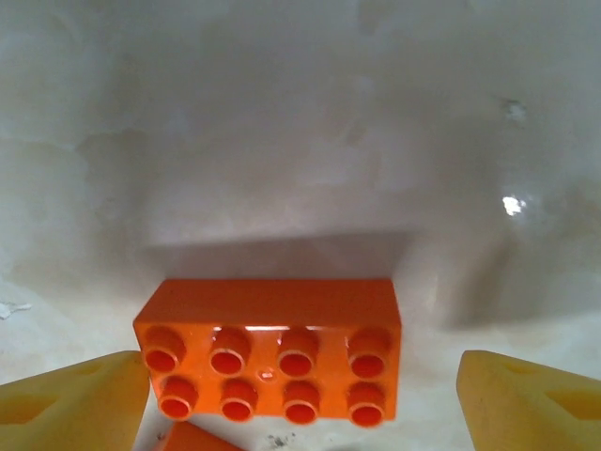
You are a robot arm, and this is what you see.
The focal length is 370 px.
For this image, determine the depth of the oblong orange brick at <272, 361>. It's roughly 8.9 cm from the lens.
For this image, determine the depth of the point at <549, 338>. It's roughly 10.1 cm from the lens.
For this image, determine the depth of the point at <438, 370>. It's roughly 11.0 cm from the lens.
For this image, determine the depth of the point at <182, 98>. It's roughly 8.2 cm from the lens.
For this image, determine the depth of the point at <372, 406>. It's roughly 8.8 cm from the lens.
